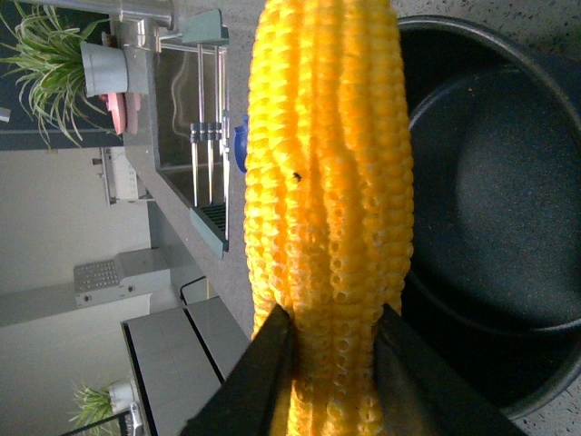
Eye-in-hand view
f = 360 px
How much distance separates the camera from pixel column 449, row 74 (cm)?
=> 19 cm
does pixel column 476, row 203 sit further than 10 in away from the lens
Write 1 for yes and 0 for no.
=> 0
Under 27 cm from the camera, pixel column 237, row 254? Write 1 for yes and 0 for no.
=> 0
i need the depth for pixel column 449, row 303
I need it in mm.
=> 229 mm
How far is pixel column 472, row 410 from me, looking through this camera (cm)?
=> 6 cm
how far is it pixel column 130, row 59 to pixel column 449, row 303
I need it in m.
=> 1.24 m
